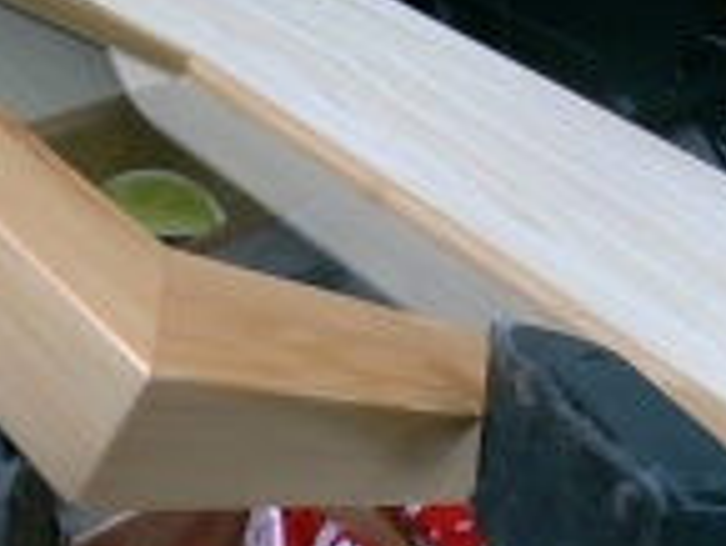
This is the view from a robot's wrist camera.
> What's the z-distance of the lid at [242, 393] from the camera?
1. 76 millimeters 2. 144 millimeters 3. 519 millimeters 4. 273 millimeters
1. 76 millimeters
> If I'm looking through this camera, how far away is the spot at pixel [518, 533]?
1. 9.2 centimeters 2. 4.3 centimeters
1. 9.2 centimeters
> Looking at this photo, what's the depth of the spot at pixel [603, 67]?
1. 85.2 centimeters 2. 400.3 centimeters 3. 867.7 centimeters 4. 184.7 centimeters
4. 184.7 centimeters
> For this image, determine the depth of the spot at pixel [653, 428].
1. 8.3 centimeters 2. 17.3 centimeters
1. 8.3 centimeters
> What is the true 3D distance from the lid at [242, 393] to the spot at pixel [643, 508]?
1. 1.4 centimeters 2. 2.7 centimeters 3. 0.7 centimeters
2. 2.7 centimeters
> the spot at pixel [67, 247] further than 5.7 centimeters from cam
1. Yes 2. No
1. Yes
